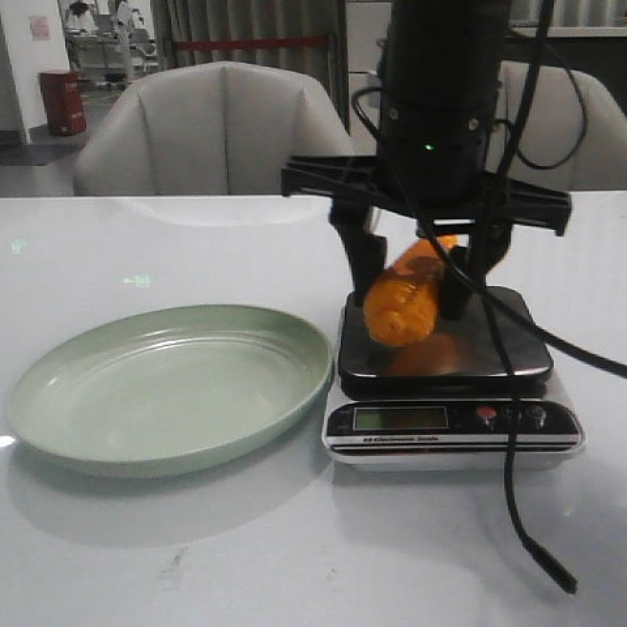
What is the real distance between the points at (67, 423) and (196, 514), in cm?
12.3
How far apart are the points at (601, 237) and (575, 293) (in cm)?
19.6
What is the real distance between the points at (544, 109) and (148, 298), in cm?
86.2
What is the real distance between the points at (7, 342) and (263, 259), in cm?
26.8
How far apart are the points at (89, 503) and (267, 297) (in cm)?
29.4
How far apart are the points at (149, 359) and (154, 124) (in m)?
0.829
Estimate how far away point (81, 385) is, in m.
0.442
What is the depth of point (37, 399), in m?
0.408
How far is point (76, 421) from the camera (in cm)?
40.6
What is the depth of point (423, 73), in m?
0.299
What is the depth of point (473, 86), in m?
0.297
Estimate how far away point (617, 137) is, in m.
1.130
